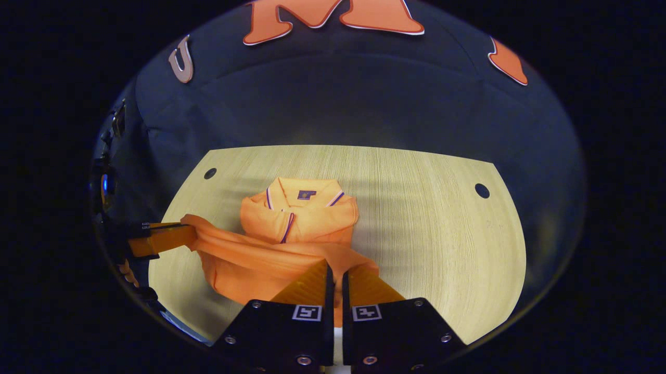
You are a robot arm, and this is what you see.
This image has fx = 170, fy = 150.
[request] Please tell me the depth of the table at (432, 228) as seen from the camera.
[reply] It's roughly 284 mm from the lens.
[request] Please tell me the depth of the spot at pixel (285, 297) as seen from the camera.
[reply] It's roughly 82 mm from the lens.
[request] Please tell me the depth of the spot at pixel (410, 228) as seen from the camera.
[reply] It's roughly 291 mm from the lens.
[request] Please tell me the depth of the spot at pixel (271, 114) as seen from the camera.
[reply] It's roughly 390 mm from the lens.
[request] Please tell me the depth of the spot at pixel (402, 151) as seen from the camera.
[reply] It's roughly 449 mm from the lens.
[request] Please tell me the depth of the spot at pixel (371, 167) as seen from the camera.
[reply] It's roughly 415 mm from the lens.
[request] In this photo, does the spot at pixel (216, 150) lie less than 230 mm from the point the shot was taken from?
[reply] no
